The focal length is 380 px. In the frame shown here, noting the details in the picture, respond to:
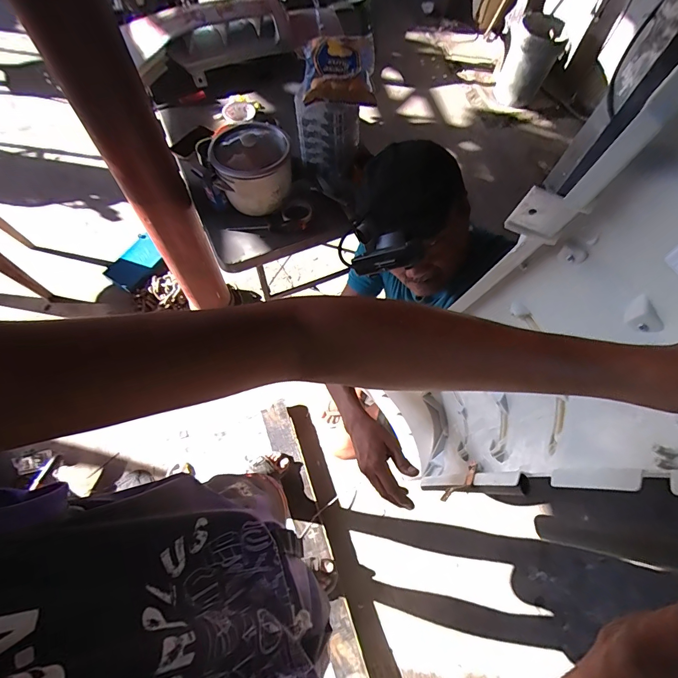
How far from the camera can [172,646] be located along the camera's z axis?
0.24m

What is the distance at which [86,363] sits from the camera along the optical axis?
0.23m

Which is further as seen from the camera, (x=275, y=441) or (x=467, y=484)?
(x=275, y=441)

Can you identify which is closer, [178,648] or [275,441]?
[178,648]

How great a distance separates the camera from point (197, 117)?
135.0 centimetres

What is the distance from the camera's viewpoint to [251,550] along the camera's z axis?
0.40 m

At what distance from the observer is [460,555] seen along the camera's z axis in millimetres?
1336

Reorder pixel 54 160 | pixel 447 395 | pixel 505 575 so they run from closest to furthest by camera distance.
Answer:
pixel 447 395
pixel 505 575
pixel 54 160

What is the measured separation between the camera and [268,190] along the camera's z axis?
1010 mm

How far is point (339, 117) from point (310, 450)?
1.12 metres

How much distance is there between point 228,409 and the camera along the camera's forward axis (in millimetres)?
1431

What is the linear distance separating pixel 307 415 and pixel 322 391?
0.377 ft

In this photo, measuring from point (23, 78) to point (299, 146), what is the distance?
5.688 ft

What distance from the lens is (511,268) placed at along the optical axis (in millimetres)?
472

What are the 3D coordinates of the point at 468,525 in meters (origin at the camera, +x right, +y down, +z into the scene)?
(0.462, 0.666, 1.360)

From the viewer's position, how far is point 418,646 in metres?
1.19

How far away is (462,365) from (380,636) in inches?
52.06

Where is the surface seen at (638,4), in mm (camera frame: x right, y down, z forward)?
(1410, -1577, 1789)

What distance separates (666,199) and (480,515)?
130.9 cm

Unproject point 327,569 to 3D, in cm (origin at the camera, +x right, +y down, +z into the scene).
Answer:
(-3.6, 74.6, 122.8)

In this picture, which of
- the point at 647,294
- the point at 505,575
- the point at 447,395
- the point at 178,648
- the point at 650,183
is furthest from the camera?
the point at 505,575

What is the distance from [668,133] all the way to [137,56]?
1554 millimetres
